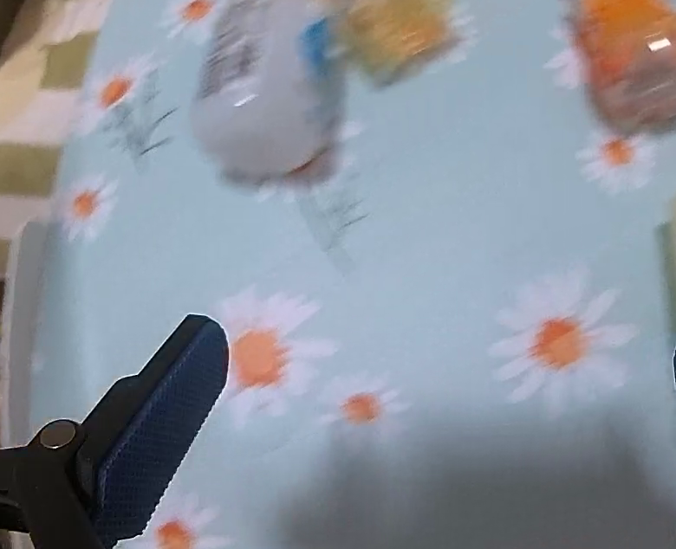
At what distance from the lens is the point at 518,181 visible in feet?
0.792

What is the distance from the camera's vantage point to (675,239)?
0.628 ft

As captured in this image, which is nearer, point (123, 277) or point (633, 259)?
point (633, 259)

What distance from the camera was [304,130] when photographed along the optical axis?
22.9cm

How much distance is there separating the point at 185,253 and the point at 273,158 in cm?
6.5

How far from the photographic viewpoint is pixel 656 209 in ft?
0.739

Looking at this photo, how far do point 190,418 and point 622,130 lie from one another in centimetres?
24.3

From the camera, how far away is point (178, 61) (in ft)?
0.962

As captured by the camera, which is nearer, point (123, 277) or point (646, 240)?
point (646, 240)

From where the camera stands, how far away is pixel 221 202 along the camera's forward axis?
264 millimetres

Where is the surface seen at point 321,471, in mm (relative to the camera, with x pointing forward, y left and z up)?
(222, 10, -86)

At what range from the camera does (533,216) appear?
0.773ft

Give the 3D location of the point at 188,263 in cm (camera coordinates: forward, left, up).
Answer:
(25.7, 7.4, 0.3)

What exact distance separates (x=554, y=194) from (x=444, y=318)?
80mm

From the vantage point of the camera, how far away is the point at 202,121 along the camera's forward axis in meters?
0.222

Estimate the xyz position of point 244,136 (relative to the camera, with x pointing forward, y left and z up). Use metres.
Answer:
(0.226, 0.042, 0.058)

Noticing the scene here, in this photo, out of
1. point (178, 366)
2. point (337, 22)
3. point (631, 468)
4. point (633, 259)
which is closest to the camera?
point (178, 366)

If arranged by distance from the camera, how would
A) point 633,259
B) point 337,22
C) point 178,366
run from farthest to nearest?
point 337,22
point 633,259
point 178,366

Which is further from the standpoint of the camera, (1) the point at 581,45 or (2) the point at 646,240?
(1) the point at 581,45

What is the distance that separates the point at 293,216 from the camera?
0.255m

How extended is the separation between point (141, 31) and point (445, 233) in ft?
0.768

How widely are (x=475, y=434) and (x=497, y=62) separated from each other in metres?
0.190

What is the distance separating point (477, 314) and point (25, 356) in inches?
8.56
